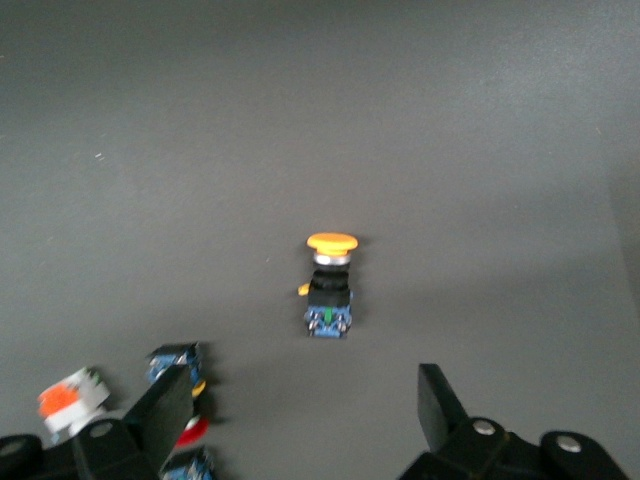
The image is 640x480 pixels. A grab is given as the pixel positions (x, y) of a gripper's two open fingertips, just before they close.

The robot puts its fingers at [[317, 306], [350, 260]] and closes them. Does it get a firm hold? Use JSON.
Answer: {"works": false, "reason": "too_narrow"}

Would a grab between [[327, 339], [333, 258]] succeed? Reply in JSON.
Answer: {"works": false, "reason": "finger_hits_object"}

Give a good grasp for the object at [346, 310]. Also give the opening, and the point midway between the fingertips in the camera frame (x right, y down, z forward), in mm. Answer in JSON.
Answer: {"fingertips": [[298, 280], [366, 283]], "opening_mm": 56, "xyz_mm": [8, 33, 317]}

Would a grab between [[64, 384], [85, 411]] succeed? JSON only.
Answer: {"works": false, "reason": "too_narrow"}

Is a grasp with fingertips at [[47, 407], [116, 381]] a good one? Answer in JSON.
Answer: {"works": true}

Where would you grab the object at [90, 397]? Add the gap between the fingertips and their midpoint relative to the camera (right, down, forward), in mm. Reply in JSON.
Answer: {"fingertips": [[56, 368], [105, 423]], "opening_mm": 66, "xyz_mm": [-216, 139, 343]}

